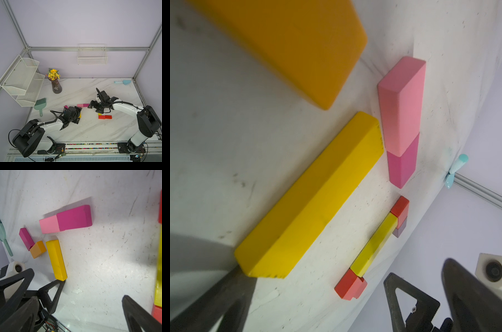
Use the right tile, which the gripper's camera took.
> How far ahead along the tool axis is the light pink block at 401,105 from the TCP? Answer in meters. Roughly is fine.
roughly 0.05 m
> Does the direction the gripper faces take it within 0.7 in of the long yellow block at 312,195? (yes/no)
no
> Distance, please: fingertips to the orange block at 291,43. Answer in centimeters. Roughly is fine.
roughly 9 cm
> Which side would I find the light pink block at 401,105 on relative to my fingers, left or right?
right
